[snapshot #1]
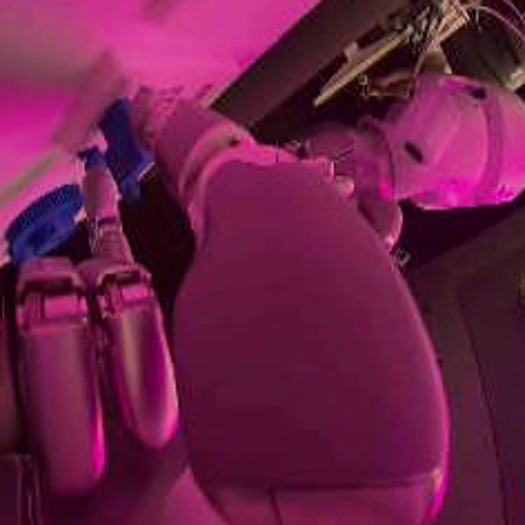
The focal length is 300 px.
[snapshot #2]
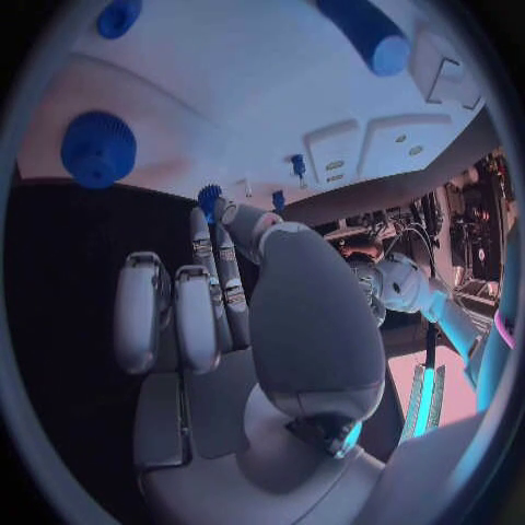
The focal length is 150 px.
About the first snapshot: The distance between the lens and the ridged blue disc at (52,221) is 6.3 in.
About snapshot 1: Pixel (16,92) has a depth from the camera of 2.5 in.
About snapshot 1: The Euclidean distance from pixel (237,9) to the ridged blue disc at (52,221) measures 5.9 in.
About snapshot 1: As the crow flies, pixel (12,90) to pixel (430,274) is 119.6 in.
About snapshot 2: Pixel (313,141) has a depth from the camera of 4.5 in.
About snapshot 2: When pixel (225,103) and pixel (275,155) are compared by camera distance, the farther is pixel (275,155).
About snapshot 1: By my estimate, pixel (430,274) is 103.2 in from the camera.
